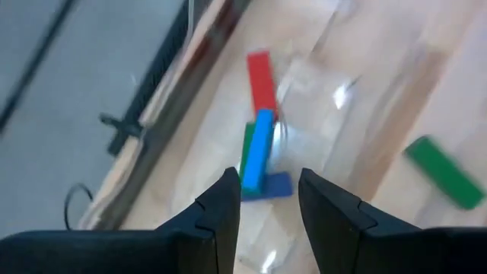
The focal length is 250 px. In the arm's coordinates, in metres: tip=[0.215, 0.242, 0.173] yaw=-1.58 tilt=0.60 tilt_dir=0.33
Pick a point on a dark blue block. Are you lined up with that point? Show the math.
Dark blue block: at (275, 185)
Spot straight below the gripper: (289, 188)
Offset right in the picture ≈ -0.013 m
Offset up in the picture ≈ 0.003 m
Picture right, in the arm's axes = (cos(yaw), sin(yaw)) = (cos(-1.58), sin(-1.58)) = (-0.009, -1.000)
Picture up, in the arm's axes = (-sin(yaw), cos(yaw)) = (1.000, -0.009)
Move = offset right * picture right + offset up * picture up = -0.013 * (-0.009, -1.000) + 0.003 * (1.000, -0.009) = (0.003, 0.013) m
Target = tip + move = (0.215, 0.242) + (0.003, 0.013) = (0.218, 0.255) m
Distance to move = sqrt(0.003^2 + 0.013^2) = 0.013 m
Lined up (within 0.02 m)? 0.013 < 0.02, so yes
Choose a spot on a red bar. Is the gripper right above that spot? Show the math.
Red bar: at (259, 80)
Spot straight below the gripper: (289, 188)
Offset right in the picture ≈ -0.024 m
Offset up in the picture ≈ 0.111 m
Picture right, in the arm's axes = (cos(yaw), sin(yaw)) = (cos(-1.58), sin(-1.58)) = (-0.009, -1.000)
Picture up, in the arm's axes = (-sin(yaw), cos(yaw)) = (1.000, -0.009)
Move = offset right * picture right + offset up * picture up = -0.024 * (-0.009, -1.000) + 0.111 * (1.000, -0.009) = (0.111, 0.023) m
Target = tip + move = (0.215, 0.242) + (0.111, 0.023) = (0.326, 0.265) m
Distance to move = sqrt(0.111^2 + 0.023^2) = 0.113 m
Lined up (within 0.02 m)? 0.113 >= 0.02, so no
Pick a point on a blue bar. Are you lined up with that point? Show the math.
Blue bar: at (259, 148)
Spot straight below the gripper: (289, 188)
Offset right in the picture ≈ -0.021 m
Offset up in the picture ≈ 0.034 m
Picture right, in the arm's axes = (cos(yaw), sin(yaw)) = (cos(-1.58), sin(-1.58)) = (-0.009, -1.000)
Picture up, in the arm's axes = (-sin(yaw), cos(yaw)) = (1.000, -0.009)
Move = offset right * picture right + offset up * picture up = -0.021 * (-0.009, -1.000) + 0.034 * (1.000, -0.009) = (0.034, 0.021) m
Target = tip + move = (0.215, 0.242) + (0.034, 0.021) = (0.249, 0.263) m
Distance to move = sqrt(0.034^2 + 0.021^2) = 0.040 m
Lined up (within 0.02 m)? 0.040 >= 0.02, so no
